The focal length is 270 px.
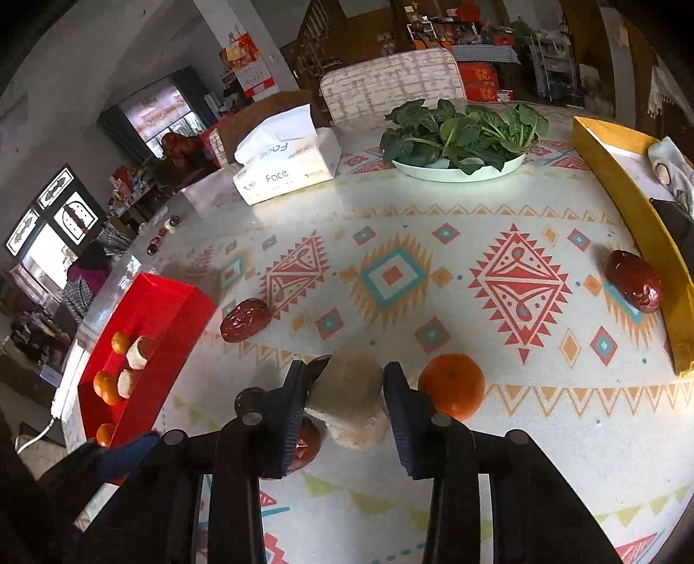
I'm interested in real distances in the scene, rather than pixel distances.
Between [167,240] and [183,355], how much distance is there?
1.292 ft

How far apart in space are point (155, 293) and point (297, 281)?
0.897 ft

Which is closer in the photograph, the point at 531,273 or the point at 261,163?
the point at 531,273

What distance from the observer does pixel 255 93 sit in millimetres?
1865

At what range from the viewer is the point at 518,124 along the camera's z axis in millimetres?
174

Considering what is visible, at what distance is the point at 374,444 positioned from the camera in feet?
0.389

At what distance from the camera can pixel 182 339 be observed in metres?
0.214

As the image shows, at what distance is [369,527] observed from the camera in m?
0.096

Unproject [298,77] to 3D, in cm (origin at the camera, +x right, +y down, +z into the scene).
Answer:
(-47.9, -239.1, 210.2)

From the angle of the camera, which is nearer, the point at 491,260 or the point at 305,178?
the point at 491,260

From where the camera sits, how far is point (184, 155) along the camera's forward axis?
2670 mm

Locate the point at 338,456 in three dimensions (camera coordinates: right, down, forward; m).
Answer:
(-0.002, 0.085, 0.126)

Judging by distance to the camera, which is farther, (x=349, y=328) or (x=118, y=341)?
(x=118, y=341)

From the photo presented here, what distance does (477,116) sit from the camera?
0.185 meters

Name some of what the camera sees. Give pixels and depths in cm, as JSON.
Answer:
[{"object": "white chunk", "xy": [347, 386], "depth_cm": 10.8}]

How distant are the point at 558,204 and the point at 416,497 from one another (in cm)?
24.3

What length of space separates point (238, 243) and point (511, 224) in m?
0.295

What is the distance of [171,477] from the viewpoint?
1.89 inches
